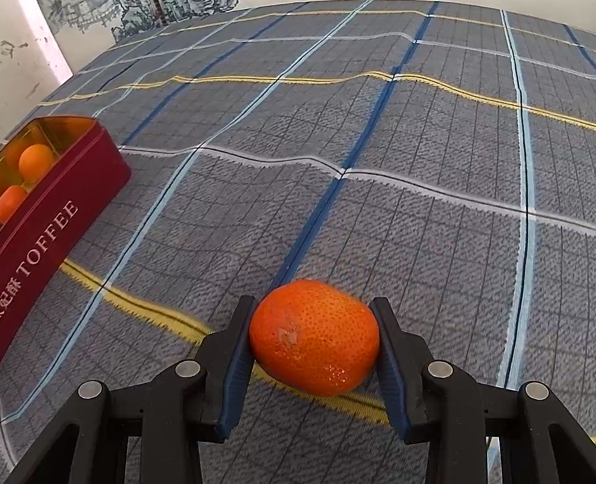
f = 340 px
How do the plaid-clothed counter @ (474, 187) and the point at (422, 92) compare, which is closer to the camera?
The plaid-clothed counter @ (474, 187) is closer.

How do the point at (522, 118) and the point at (93, 366) compare, which is closer to the camera?
The point at (93, 366) is closer.

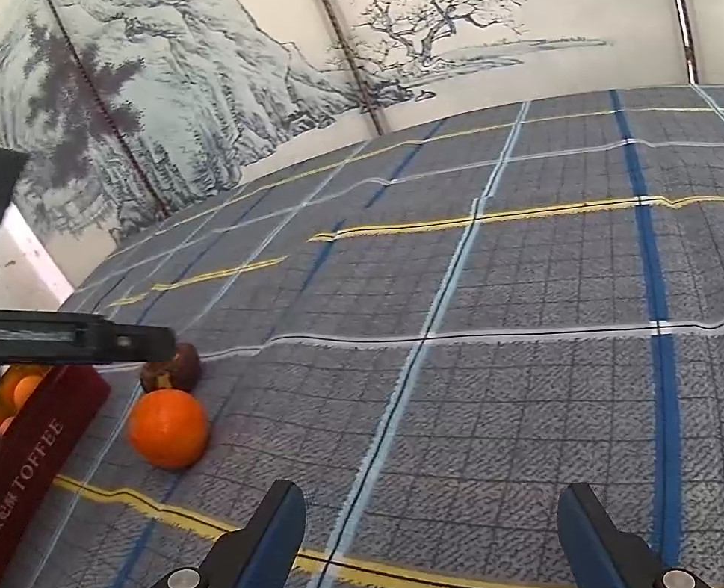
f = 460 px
How do the painted screen @ (427, 10) and the brown fruit @ (181, 367) compare, which is closer to the camera?
The brown fruit is closer.

How do the point at (663, 13) and the point at (148, 492) compare, which is closer to the camera?
The point at (148, 492) is closer.

